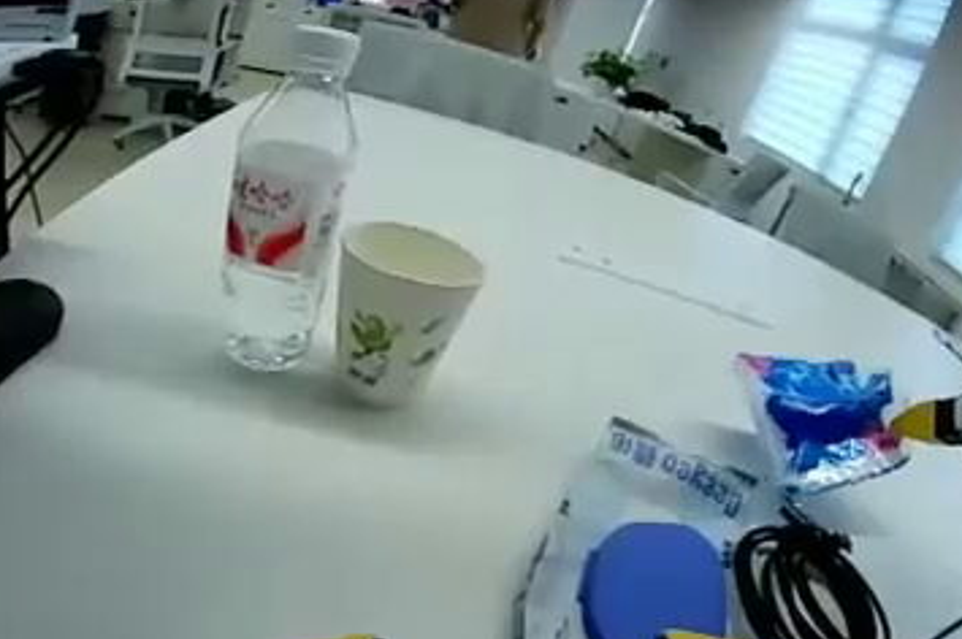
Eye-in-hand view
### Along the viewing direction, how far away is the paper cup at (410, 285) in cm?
24.8 cm

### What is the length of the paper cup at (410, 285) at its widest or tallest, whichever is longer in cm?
9.3 cm

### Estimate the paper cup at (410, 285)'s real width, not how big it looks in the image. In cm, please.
5.9 cm

